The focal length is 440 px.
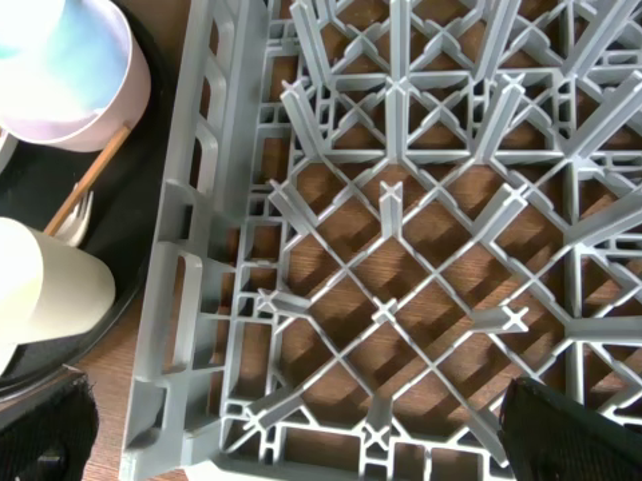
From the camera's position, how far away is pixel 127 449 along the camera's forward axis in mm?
190

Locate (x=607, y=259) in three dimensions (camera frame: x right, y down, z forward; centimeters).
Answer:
(16.2, 1.1, 25.2)

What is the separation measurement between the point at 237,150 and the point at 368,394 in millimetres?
175

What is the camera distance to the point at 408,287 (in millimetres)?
281

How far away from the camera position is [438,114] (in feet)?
0.929

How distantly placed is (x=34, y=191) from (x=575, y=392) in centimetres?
40.7

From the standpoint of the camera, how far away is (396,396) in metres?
0.261

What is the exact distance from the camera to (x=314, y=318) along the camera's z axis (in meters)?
0.286

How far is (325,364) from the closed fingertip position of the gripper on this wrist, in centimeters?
17.6

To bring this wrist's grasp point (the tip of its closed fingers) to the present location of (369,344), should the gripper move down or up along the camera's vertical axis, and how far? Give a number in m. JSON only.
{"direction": "down", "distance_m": 0.031}

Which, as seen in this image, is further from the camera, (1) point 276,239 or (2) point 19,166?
(2) point 19,166

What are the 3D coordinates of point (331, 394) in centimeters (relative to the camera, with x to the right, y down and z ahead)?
(0.6, 9.7, 27.4)

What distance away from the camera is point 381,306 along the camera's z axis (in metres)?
0.264

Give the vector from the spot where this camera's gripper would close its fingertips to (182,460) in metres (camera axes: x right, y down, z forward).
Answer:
(-0.069, 0.082, 0.131)

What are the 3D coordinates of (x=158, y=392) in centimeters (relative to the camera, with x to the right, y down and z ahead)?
(-8.0, 7.5, 20.9)

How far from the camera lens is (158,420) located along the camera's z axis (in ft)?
0.700

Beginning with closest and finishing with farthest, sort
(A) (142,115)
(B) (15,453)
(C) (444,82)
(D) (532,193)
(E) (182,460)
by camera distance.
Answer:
(B) (15,453) → (E) (182,460) → (D) (532,193) → (C) (444,82) → (A) (142,115)

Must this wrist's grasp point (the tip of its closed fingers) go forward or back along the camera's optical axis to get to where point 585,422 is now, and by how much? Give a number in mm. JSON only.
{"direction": "back", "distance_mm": 22}

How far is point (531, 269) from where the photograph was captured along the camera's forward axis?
0.269m

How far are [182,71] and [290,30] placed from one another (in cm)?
12.9

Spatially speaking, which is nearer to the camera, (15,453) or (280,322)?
(15,453)

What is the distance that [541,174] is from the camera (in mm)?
277

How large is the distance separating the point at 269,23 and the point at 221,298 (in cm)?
20.6

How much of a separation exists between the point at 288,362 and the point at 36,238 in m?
0.168

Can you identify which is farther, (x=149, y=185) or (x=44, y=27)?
(x=149, y=185)

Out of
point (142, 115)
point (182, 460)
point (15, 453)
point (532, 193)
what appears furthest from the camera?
point (142, 115)

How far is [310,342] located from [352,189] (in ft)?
0.337
